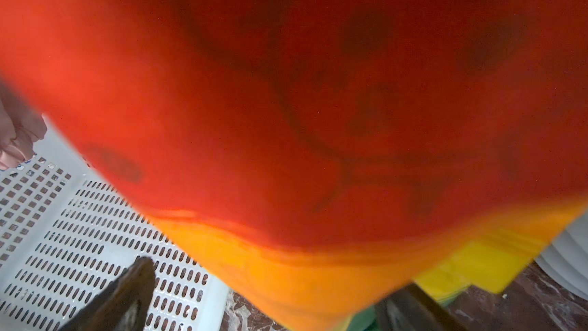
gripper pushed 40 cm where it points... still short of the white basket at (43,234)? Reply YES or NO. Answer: NO
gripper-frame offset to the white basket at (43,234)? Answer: The TCP reaches the white basket at (43,234) after a tool-frame translation of 31.5 cm to the left, 18.0 cm down and 17.2 cm forward.
